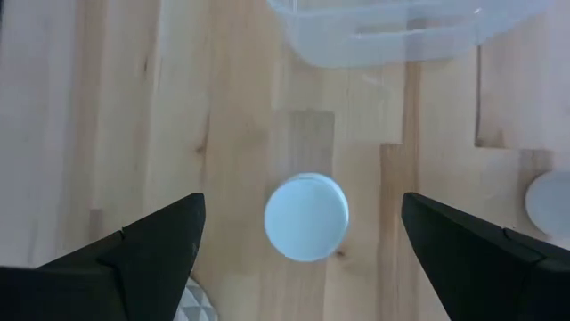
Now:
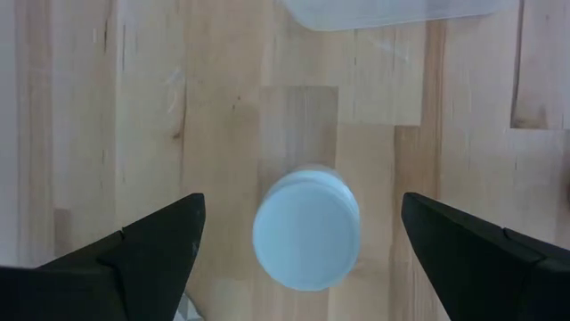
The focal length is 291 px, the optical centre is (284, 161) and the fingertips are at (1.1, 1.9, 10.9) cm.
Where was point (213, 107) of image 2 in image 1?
[231, 126]
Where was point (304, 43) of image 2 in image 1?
[306, 76]
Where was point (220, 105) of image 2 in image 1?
[237, 124]
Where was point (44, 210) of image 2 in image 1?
[82, 210]
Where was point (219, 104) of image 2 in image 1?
[236, 124]
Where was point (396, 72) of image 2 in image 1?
[382, 101]
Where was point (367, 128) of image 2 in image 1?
[358, 145]
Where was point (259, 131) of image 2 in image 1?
[268, 146]
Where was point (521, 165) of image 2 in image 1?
[485, 178]
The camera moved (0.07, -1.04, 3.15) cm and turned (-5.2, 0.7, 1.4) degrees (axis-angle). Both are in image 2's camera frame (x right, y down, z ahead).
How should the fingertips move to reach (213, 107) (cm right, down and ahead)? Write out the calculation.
In image 1: (231, 126)
Lens distortion: small
With the camera's turn undone = (231, 126) rotated by (5.2, -0.7, -1.4) degrees = (225, 100)
Disparity in x = 225 - 213 = 12 px
Pixels from centre = 225 - 284 = -59 px
Depth = (focal length * move right - pixels from centre * move ahead) / disparity = (291 * 0.07 - (-59) * 3.15) / 12 = (20.37 - (-185.85)) / 12 = 206.22 / 12 = 17.2 cm
Right of the camera = (x - centre x) * depth / focal length = (213 - 284) * 17.2 / 291 = -4.2 cm
Down from the camera = (y - centre y) * depth / focal length = (107 - 161) * 17.2 / 291 = -3.2 cm
From the fingertips = (right, down, depth) - fingertips = (-4.2, -3.2, 17.2) - (1.1, 1.9, 10.9) = (-5.3, -5.1, 6.3) cm
Between the fingers? no
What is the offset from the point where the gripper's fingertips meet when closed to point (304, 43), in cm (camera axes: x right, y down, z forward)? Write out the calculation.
In image 1: (306, 76)
Lens distortion: small
With the camera's turn undone = (306, 76) rotated by (5.2, -0.7, -1.4) degrees = (301, 46)
Disparity in x = 301 - 304 = -3 px, too small to triangulate
Depth by eye: about 15.5 cm
Right of the camera = (x - centre x) * depth / focal length = (304 - 284) * 15.5 / 291 = 1.1 cm
Down from the camera = (y - centre y) * depth / focal length = (43 - 161) * 15.5 / 291 = -6.3 cm
From the fingertips = (right, down, depth) - fingertips = (1.1, -6.3, 15.5) - (1.1, 1.9, 10.9) = (0.0, -8.2, 4.6) cm
Between the fingers? no
